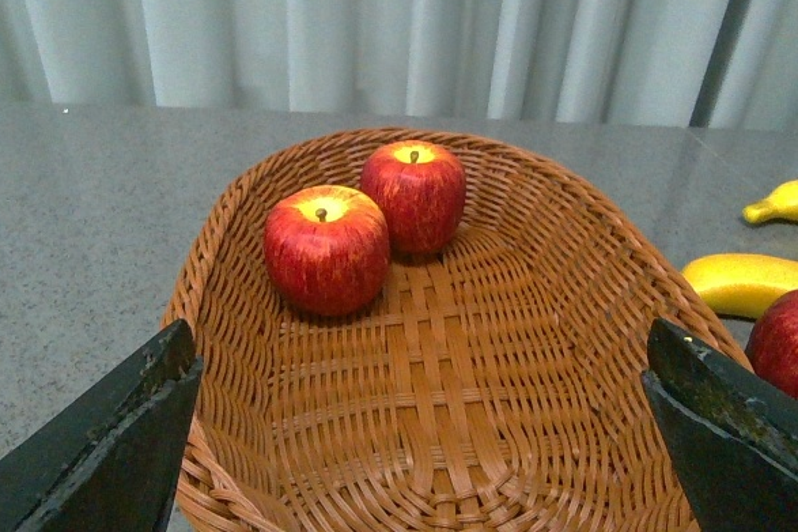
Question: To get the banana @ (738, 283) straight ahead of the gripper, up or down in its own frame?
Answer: Down

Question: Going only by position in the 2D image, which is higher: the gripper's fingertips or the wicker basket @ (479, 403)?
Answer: The gripper's fingertips

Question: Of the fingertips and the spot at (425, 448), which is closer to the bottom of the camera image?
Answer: The spot at (425, 448)

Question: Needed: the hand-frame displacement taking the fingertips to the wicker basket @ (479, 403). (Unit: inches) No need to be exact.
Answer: Right: 2 in; down: 6 in; forward: 4 in

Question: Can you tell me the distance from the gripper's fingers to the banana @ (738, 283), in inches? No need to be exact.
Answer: 12 in

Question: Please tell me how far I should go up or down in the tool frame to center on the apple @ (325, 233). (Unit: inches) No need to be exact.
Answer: Down: 3 in

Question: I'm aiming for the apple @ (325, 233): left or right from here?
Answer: Left

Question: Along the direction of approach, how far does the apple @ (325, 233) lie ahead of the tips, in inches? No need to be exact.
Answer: 6 in

